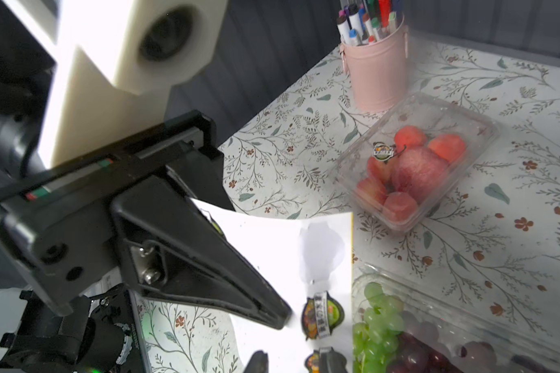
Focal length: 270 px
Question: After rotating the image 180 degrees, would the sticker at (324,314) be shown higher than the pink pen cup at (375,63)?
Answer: yes

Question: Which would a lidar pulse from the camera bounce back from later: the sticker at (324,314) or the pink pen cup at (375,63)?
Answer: the pink pen cup

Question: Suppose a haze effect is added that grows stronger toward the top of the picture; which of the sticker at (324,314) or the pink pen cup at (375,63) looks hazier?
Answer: the pink pen cup

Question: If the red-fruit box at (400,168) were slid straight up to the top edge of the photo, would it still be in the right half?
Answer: yes

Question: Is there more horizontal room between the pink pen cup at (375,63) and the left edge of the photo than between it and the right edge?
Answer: yes

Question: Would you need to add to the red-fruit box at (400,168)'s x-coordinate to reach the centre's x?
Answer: no

